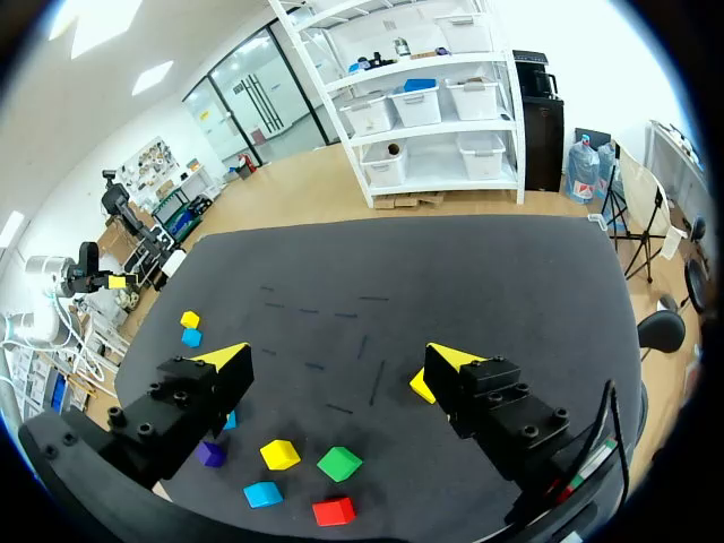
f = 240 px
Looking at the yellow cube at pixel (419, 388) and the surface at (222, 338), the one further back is the surface at (222, 338).
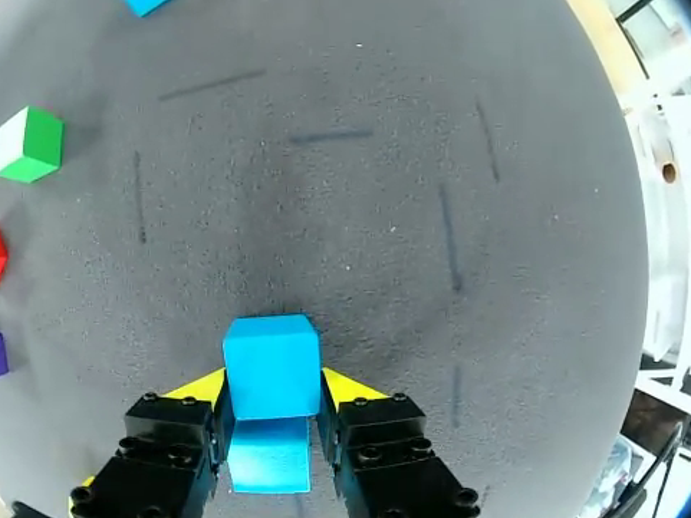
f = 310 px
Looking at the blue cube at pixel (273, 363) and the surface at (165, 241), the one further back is the surface at (165, 241).
